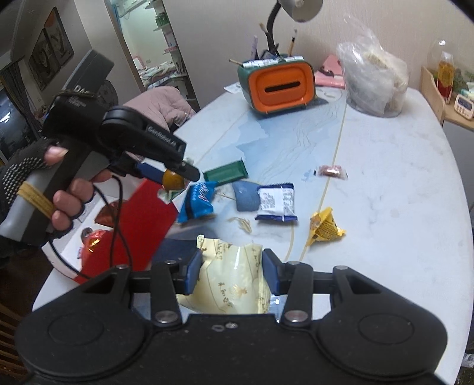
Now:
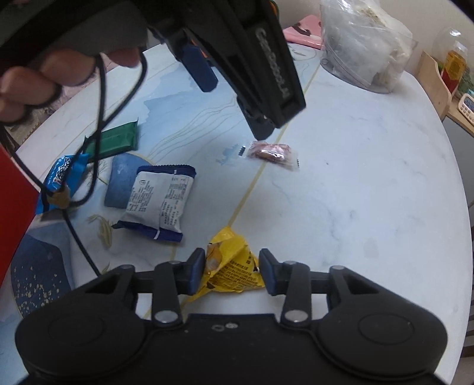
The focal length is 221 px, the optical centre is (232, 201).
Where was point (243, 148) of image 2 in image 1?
[315, 171]
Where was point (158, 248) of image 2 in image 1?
[283, 227]
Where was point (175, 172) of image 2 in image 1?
[282, 187]
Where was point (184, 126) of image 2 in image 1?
[274, 161]
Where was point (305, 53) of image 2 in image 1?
[334, 94]
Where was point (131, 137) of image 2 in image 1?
[242, 170]
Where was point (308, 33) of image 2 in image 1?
[332, 74]
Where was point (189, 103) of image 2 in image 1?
[270, 146]
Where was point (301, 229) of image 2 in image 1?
[355, 208]
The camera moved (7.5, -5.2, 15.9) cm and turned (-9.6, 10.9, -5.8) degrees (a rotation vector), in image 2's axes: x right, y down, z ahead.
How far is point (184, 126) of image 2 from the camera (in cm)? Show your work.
Same point in image 1: (274, 161)
Lens distortion: too large to triangulate
Estimated depth: about 26.6 cm
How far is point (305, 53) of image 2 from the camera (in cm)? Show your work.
Same point in image 1: (334, 94)
Lens distortion: too large to triangulate
Estimated depth: about 42.6 cm
